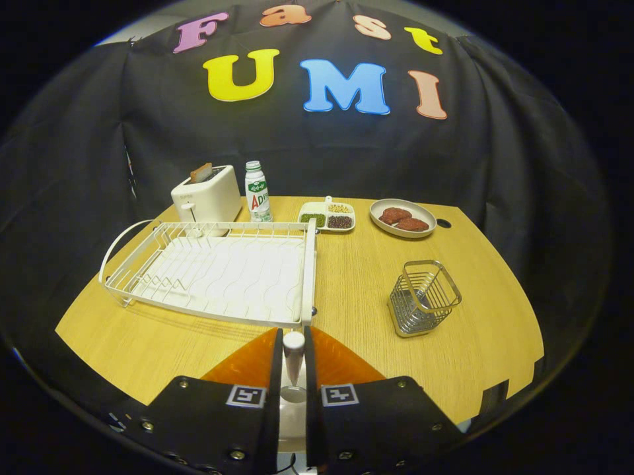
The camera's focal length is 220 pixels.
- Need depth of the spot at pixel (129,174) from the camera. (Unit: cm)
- 69.3 centimeters
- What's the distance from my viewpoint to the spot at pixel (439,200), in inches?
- 35.4 inches
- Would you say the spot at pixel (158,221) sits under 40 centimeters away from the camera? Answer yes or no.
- No
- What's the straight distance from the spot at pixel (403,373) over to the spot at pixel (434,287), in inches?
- 6.3 inches
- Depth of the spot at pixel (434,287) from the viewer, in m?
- 0.305 meters
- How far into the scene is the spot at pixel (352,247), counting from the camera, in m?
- 0.481 meters
